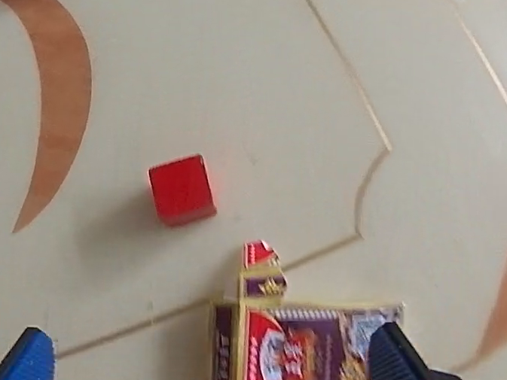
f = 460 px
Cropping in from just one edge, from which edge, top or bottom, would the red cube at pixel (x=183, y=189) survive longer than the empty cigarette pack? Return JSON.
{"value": "bottom"}
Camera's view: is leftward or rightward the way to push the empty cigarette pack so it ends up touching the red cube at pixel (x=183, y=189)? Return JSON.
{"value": "leftward"}
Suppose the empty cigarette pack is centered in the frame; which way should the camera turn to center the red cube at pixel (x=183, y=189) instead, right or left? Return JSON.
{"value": "left"}
